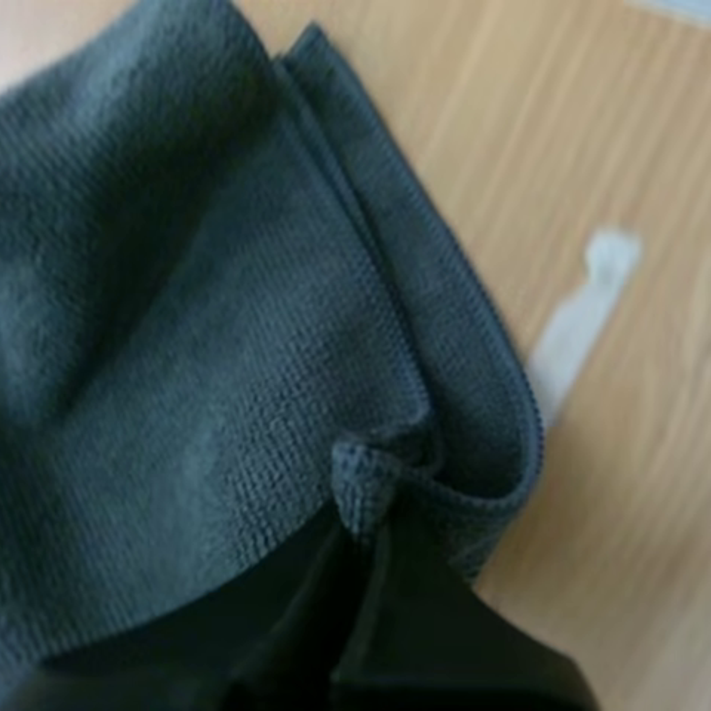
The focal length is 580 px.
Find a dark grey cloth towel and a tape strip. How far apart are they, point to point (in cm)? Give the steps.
Dark grey cloth towel: pixel (231, 329), depth ≈ 15.5 cm
Tape strip: pixel (613, 252), depth ≈ 14.0 cm
Gap across the image ≈ 10.0 cm
Depth gap = 15.5 - 14.0 = 1.5 cm
Straight-line distance = √(gap across the image² + depth gap²) = √(10.0² + 1.5²) = 10.1 cm
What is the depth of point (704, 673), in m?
0.126
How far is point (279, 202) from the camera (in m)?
0.156
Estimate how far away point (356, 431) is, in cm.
13.7
